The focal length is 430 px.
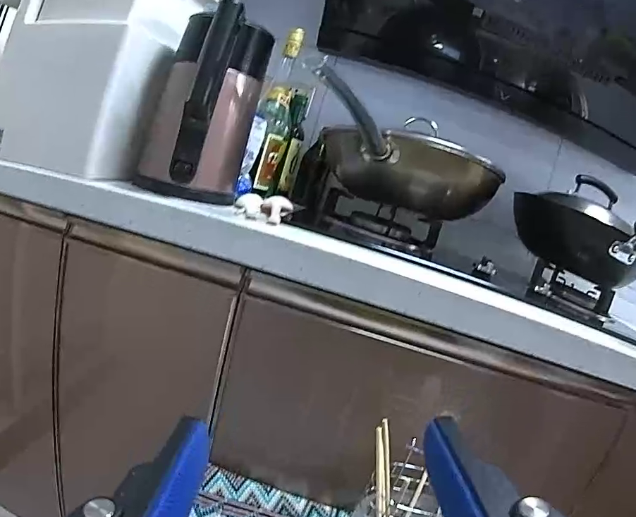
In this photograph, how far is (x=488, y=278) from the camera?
61.1 cm

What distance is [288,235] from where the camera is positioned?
0.50 m

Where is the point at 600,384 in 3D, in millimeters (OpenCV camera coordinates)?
(374, 155, 466)

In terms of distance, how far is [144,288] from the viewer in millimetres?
508

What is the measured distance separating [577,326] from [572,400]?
9.9 cm

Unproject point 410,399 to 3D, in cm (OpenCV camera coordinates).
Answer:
(11.3, 16.8, 49.5)

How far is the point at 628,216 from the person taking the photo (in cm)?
95.4

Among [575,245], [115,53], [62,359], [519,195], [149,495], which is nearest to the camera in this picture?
[149,495]

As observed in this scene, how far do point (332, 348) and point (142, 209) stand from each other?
28.0 cm

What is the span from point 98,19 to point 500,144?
893 mm

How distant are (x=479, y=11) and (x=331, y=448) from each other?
85.5cm

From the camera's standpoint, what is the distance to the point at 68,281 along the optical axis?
1.704 feet

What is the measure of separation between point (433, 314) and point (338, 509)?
0.31 metres

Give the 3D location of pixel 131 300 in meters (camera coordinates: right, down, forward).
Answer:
(-0.237, 0.049, 0.513)

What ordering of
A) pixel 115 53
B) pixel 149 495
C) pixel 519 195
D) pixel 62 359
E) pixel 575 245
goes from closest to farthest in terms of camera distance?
pixel 149 495, pixel 115 53, pixel 62 359, pixel 575 245, pixel 519 195

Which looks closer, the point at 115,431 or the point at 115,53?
the point at 115,53

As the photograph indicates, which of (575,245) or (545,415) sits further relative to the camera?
(575,245)

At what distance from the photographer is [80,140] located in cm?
48.9

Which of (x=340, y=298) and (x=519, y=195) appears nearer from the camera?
(x=340, y=298)

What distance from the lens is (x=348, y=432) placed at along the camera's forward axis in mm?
512

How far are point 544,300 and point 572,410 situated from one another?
7.11 inches

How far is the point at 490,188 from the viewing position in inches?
26.65

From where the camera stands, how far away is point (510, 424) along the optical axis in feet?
1.60
